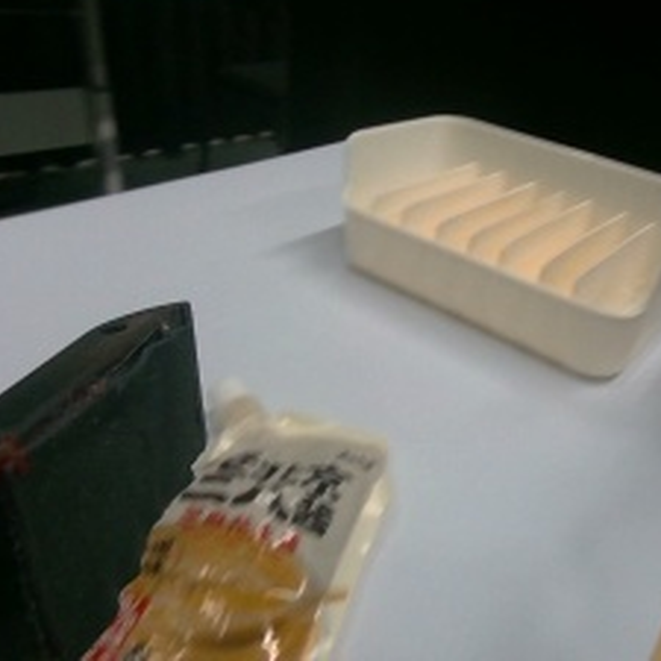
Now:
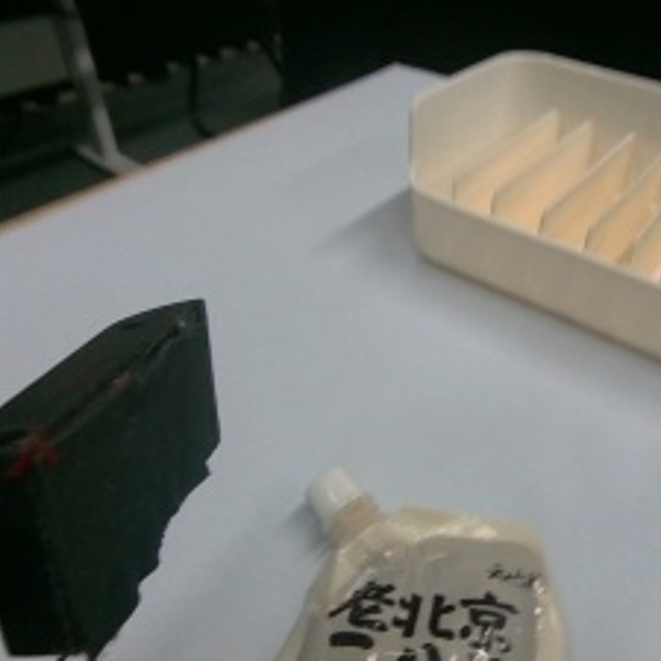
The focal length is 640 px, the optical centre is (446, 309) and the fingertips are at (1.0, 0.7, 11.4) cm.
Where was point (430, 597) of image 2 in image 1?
[287, 464]
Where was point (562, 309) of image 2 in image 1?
[454, 307]
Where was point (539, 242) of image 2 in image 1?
[433, 245]
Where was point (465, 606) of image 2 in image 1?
[312, 468]
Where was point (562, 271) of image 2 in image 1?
[451, 272]
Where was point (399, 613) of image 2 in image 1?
[258, 470]
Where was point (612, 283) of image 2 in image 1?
[487, 280]
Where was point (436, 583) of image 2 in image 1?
[293, 455]
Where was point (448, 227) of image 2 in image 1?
[368, 238]
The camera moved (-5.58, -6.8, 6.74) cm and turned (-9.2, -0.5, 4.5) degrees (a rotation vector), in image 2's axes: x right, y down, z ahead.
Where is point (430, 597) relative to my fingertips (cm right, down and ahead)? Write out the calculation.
Same point in image 1: (287, 464)
Lens distortion: small
Without the rotation = (287, 464) rotated by (9.2, 0.5, -4.5) degrees = (305, 370)
Parallax in y = 370 - 597 = -227 px
Pixels from centre = 370 - 309 = 61 px
Depth = (focal length * move down - pixels from centre * move ahead) / parallax = (640 * (-6.8) - 61 * 6.74) / (-227) = (-4352 - 411.14) / (-227) = -4763.14 / (-227) = 21.0 cm
Right of the camera = (x - centre x) * depth / focal length = (430 - 446) * 21.0 / 640 = -0.5 cm
Down from the camera = (y - centre y) * depth / focal length = (597 - 309) * 21.0 / 640 = 9.4 cm
Offset = (right, down, depth) - fingertips = (-0.5, 9.4, 21.0) - (1.0, 0.7, 11.4) = (-1.5, 8.7, 9.6) cm
Between the fingers? no
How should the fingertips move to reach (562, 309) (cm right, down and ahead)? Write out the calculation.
Same point in image 1: (454, 307)
Lens distortion: small
Without the rotation = (454, 307) rotated by (9.2, 0.5, -4.5) degrees = (455, 203)
Parallax in x = 455 - 562 = -107 px
Pixels from centre = 455 - 446 = 9 px
Depth = (focal length * move right - pixels from centre * move ahead) / parallax = (640 * (-5.58) - 9 * 6.74) / (-107) = (-3571.2 - 60.66) / (-107) = -3631.86 / (-107) = 33.9 cm
Right of the camera = (x - centre x) * depth / focal length = (562 - 446) * 33.9 / 640 = 6.1 cm
Down from the camera = (y - centre y) * depth / focal length = (309 - 309) * 33.9 / 640 = 0.0 cm
Offset = (right, down, depth) - fingertips = (6.1, 0.0, 33.9) - (1.0, 0.7, 11.4) = (5.1, -0.7, 22.5) cm
Between the fingers? no
